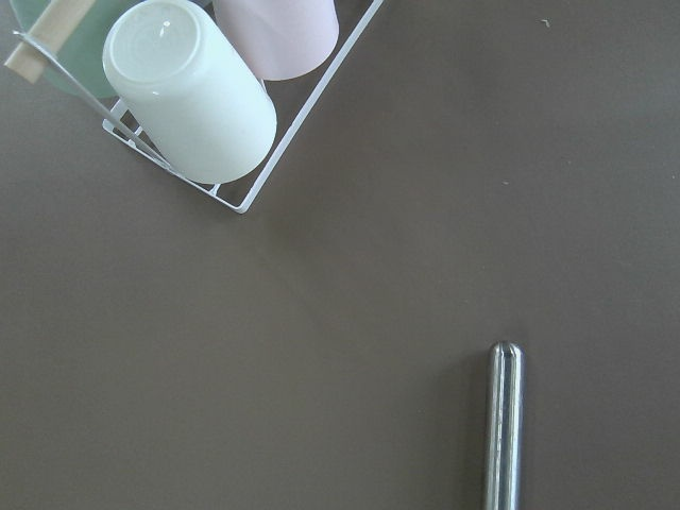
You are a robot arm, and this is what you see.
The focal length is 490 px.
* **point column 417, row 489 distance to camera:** 347 millimeters
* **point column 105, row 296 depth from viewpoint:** 378 millimeters
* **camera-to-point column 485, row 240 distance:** 372 millimeters
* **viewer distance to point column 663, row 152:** 376 millimeters
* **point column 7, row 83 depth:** 409 millimeters
